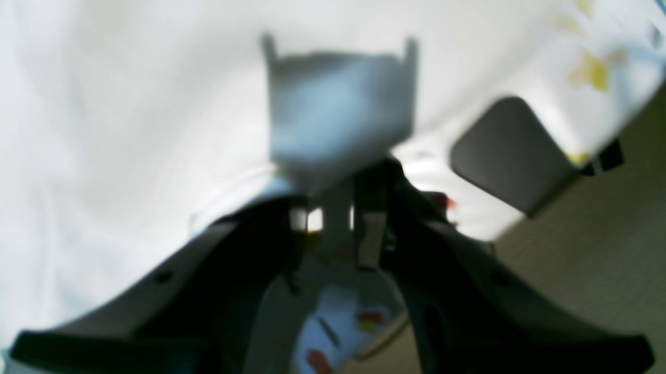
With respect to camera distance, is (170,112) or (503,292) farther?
(170,112)

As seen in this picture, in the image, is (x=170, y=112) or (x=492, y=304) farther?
(x=170, y=112)

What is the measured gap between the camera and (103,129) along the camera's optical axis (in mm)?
107

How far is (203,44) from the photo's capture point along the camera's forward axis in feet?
0.334

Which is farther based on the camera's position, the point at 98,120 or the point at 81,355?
the point at 98,120

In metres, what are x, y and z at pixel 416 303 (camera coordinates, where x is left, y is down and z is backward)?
(-0.023, 0.033, -0.083)

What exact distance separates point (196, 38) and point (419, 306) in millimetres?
117

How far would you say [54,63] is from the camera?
0.099 m

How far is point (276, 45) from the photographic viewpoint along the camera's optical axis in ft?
0.337

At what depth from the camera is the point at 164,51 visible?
10.1cm

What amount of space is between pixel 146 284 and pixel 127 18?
9.3 cm

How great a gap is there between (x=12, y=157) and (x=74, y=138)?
0.094 ft

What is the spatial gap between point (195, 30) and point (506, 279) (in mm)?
122

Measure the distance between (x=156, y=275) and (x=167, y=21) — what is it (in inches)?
3.45

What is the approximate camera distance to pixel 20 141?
0.108m

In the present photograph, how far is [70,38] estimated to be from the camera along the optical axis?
9.6cm

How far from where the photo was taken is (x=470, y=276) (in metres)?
0.062

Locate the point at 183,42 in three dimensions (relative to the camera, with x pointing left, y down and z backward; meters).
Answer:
(0.055, -0.053, -0.101)

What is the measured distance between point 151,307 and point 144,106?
86 millimetres

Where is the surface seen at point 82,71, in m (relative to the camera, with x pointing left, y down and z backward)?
(0.093, -0.043, -0.101)

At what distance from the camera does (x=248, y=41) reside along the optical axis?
102 millimetres
